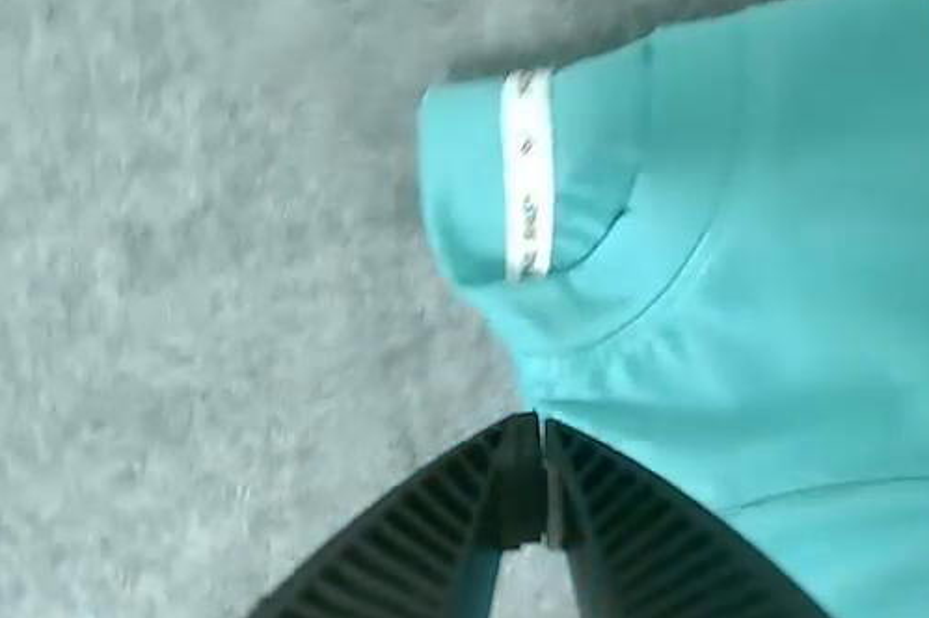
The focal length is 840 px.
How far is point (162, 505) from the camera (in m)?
0.230
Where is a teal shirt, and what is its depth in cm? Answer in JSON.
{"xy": [890, 311], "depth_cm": 19.5}
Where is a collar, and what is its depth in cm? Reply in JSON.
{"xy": [553, 209], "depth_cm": 19.1}
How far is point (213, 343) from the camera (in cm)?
21.9
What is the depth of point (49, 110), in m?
0.212
